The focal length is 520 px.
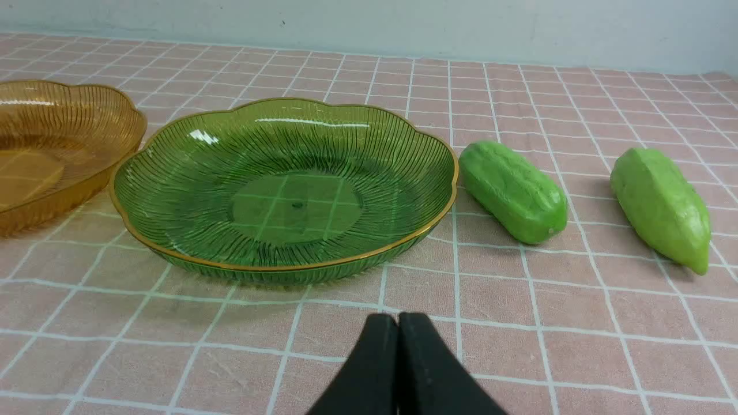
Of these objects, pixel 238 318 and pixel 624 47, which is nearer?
pixel 238 318

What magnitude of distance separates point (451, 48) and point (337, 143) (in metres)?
0.325

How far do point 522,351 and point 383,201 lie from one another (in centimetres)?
16.9

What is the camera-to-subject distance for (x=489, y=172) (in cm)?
40.8

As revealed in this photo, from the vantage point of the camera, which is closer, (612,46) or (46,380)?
(46,380)

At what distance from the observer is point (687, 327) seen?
328 millimetres

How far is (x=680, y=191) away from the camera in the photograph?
38.0 cm

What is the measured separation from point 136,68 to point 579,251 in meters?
0.554

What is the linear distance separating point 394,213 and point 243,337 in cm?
15.6

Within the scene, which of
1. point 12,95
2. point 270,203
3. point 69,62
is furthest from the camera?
point 69,62

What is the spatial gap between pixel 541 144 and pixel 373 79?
233mm

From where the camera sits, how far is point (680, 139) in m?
0.549

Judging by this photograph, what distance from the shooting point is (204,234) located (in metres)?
0.380

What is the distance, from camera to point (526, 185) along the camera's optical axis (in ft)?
1.251

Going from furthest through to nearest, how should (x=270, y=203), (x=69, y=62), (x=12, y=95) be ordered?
(x=69, y=62), (x=12, y=95), (x=270, y=203)

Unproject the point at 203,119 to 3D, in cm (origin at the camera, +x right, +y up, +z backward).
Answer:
(-15.1, 8.4, -44.9)

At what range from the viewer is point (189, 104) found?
0.567 metres

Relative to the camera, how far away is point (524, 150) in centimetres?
51.6

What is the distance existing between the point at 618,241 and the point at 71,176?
0.438m

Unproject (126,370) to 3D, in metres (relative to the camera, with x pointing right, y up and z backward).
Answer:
(-0.136, -0.083, -0.283)

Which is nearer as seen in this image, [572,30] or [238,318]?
[238,318]

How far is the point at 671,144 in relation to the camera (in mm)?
541

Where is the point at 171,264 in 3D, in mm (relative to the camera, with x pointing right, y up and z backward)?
(-141, -32, -355)
